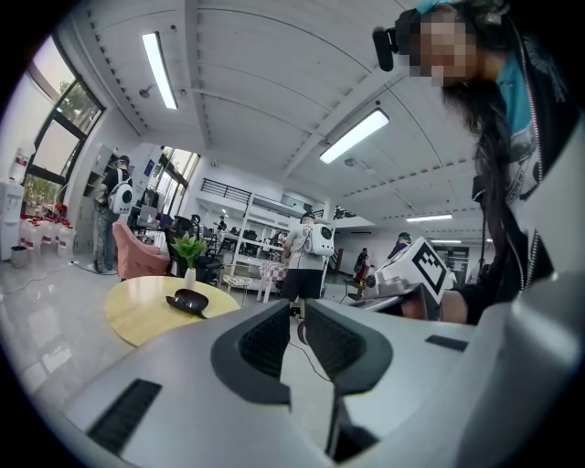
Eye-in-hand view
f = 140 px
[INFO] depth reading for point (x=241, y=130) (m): 2.10
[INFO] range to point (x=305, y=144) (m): 2.18
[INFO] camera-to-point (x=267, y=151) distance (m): 2.65
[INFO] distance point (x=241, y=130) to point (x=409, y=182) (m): 3.39
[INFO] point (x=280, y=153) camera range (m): 2.64
